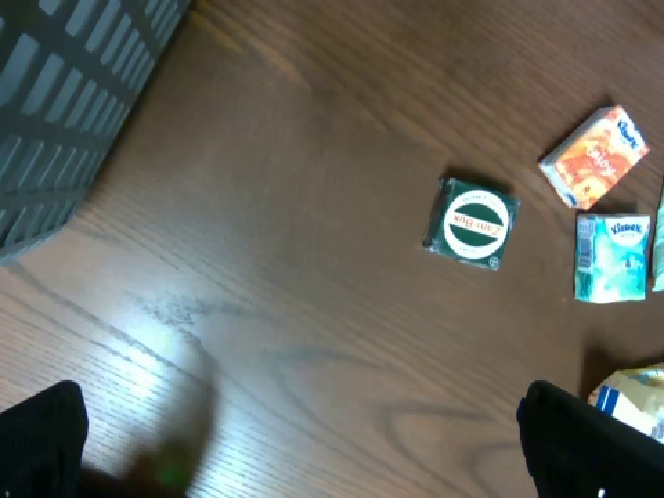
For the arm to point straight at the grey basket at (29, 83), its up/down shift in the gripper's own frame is 5.4 cm up.
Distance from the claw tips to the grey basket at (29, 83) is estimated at 16.0 cm.
